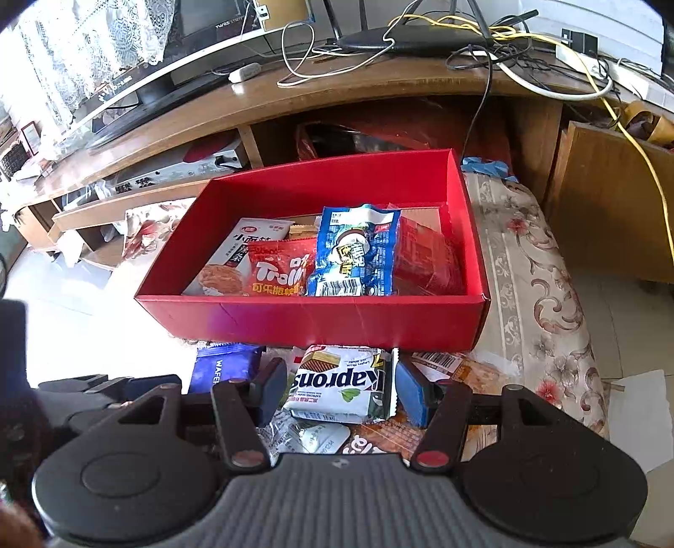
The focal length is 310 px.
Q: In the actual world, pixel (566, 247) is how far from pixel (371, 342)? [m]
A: approx. 0.335 meters
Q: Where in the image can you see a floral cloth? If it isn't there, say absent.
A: (539, 269)
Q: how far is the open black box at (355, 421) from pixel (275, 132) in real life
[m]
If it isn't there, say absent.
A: absent
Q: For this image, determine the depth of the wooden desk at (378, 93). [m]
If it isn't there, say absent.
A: approx. 0.289 meters
